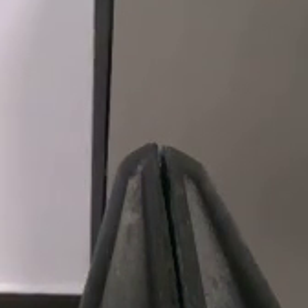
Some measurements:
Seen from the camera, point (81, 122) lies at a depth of 24.6 inches.
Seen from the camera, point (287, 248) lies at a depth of 17.5 inches.
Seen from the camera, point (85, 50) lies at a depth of 22.6 inches.
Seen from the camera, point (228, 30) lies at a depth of 12.7 inches.
